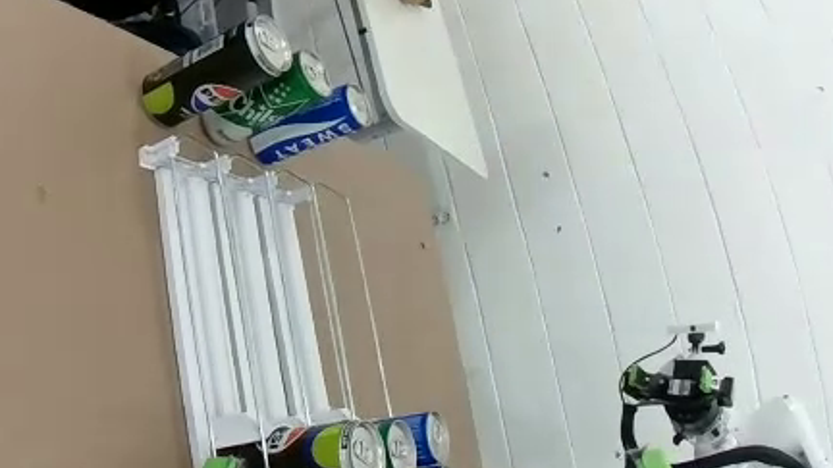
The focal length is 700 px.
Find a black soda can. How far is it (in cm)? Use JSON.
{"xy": [249, 54], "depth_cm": 57.4}
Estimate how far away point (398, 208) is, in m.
1.081
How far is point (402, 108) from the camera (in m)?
1.253
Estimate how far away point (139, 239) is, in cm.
57.1
